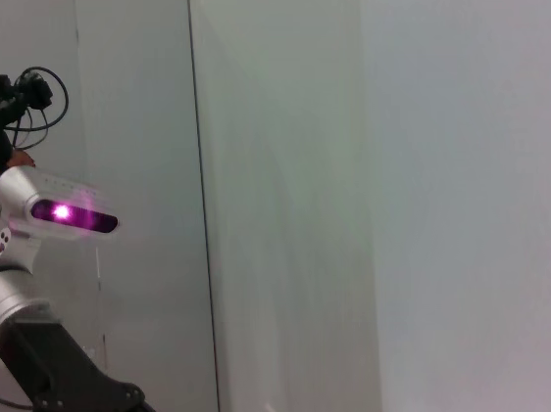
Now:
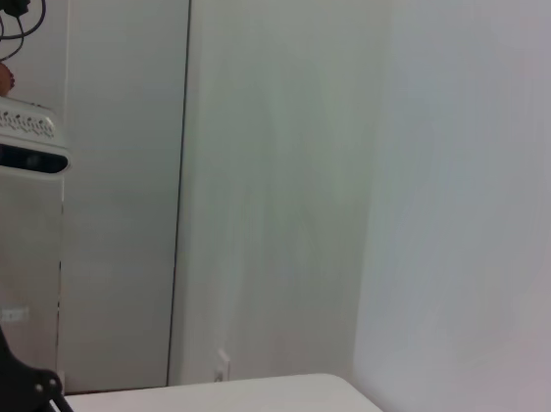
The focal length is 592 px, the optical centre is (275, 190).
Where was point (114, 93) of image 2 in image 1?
[135, 166]
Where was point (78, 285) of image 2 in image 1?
[123, 351]
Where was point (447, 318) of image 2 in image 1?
[457, 351]
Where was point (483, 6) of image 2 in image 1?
[443, 68]
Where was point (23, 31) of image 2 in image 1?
[47, 123]
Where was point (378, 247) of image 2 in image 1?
[389, 289]
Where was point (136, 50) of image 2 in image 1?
[152, 123]
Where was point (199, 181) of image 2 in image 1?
[224, 238]
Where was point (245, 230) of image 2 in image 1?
[272, 281]
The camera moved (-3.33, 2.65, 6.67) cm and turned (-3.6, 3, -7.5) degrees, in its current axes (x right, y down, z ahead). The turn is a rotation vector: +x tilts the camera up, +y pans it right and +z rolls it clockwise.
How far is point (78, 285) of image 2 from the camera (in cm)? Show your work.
Same point in image 1: (123, 351)
Lens distortion: small
Without the rotation = (123, 351) rotated by (3.6, -3, 7.5) degrees = (74, 291)
Disparity in y = 291 - 285 = 6 px, too small to triangulate
Depth ≈ 155.1 cm
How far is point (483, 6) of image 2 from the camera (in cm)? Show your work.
Same point in image 1: (443, 68)
Lens distortion: small
Without the rotation = (443, 68) rotated by (3.6, -3, 7.5) degrees = (429, 52)
Disparity in x = 429 - 483 = -54 px
Pixels from centre = 429 - 275 = 154 px
Depth = (focal length × move right - pixels from centre × move ahead) / disparity = (592 × (-3.33) - 154 × 6.67) / (-54) = (-1971.36 - 1027.18) / (-54) = -2998.54 / (-54) = 55.5 cm
